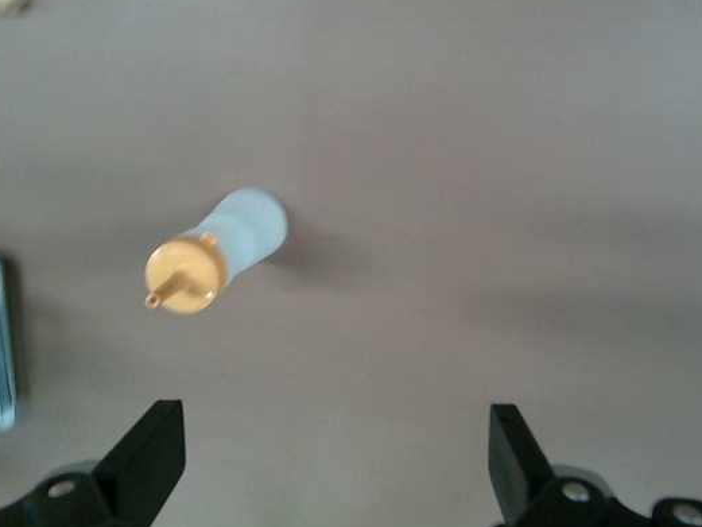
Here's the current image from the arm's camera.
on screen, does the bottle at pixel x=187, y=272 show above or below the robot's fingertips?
above
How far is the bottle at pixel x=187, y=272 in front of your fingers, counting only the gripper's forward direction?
19.8 cm
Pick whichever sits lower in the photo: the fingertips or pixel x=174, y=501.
pixel x=174, y=501
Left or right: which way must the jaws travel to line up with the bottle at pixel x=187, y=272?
left
